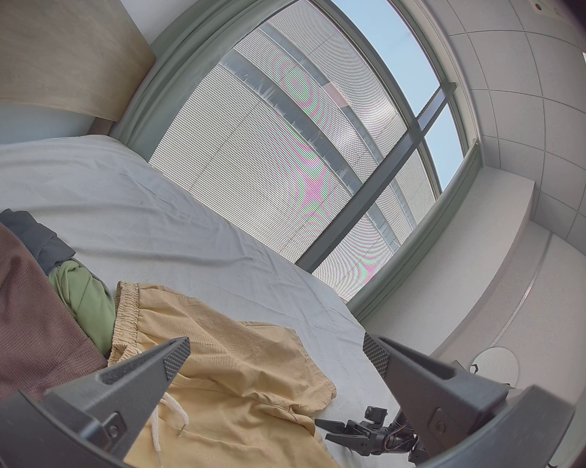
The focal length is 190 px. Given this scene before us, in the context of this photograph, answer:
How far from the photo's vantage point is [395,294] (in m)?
1.938

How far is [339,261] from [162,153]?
1557 mm

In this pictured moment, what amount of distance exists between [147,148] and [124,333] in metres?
1.012

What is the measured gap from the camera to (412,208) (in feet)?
5.821

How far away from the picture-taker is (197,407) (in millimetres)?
159

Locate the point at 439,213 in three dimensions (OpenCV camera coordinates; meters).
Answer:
(1.588, -0.237, 1.744)

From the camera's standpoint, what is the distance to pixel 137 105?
0.628 meters

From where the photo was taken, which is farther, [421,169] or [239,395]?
[421,169]

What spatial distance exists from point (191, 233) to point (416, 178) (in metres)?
2.017

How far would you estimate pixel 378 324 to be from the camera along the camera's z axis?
6.132ft

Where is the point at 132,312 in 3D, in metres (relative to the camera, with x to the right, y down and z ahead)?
(-0.208, 0.101, 0.177)

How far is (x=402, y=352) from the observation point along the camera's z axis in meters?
0.065

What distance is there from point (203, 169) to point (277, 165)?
1.549 ft

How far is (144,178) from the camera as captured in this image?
0.607 metres

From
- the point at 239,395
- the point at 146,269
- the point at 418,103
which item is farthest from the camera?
the point at 418,103

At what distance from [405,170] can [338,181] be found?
72.8 centimetres

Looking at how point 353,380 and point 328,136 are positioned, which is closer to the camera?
point 353,380

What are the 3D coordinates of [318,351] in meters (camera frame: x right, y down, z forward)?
(0.087, 0.371, 0.528)

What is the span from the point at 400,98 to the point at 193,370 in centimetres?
202.5

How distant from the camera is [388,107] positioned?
1.356m

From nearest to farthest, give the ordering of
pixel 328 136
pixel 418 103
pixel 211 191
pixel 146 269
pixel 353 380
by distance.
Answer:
pixel 146 269
pixel 353 380
pixel 211 191
pixel 328 136
pixel 418 103

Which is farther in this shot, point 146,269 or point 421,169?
point 421,169

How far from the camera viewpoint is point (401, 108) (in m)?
1.357
